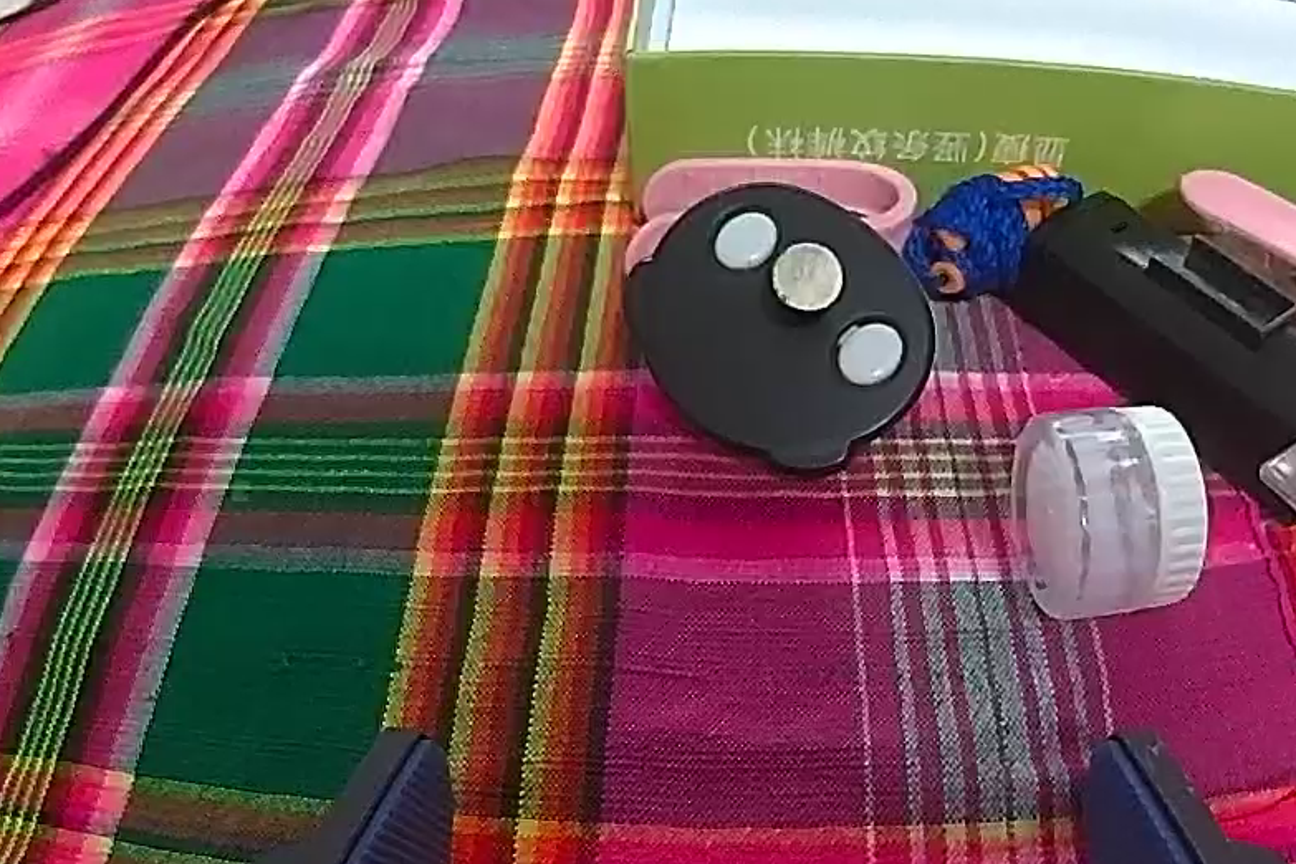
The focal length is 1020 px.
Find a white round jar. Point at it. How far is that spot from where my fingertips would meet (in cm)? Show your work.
Where the fingertips would meet: pixel (769, 745), depth ≈ 13.1 cm
White round jar: pixel (1108, 510), depth ≈ 11.8 cm
Ahead = object depth - fingertip depth = 11.8 - 13.1 = -1.3 cm
Right of the fingertips ≈ 4.1 cm
Down from the fingertips ≈ -3.1 cm
Distance = sqrt(ahead^2 + right^2 + down^2) = sqrt((-1.3)^2 + 4.1^2 + (-3.1)^2) = 5.3 cm
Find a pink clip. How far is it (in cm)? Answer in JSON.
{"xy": [1295, 250], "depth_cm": 15.6}
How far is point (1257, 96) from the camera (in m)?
0.17
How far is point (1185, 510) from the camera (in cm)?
11.8
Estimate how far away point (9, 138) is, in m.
0.24
